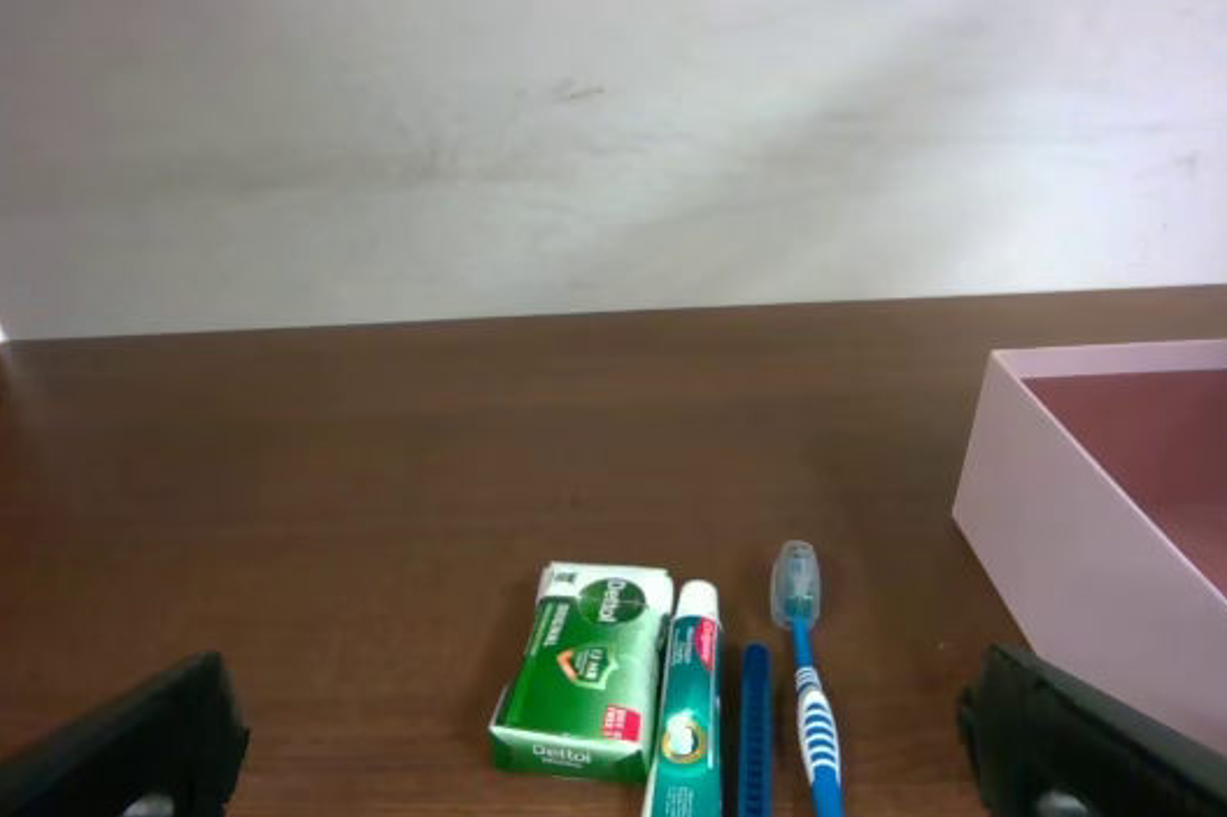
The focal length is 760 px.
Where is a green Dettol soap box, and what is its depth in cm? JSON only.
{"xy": [573, 713], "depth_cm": 26.4}
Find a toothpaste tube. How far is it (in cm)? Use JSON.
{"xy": [683, 801], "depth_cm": 24.7}
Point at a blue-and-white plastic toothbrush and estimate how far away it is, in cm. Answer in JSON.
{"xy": [797, 571], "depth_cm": 32.5}
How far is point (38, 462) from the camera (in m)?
0.484
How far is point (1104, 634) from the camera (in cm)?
25.8
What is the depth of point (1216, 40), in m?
0.516
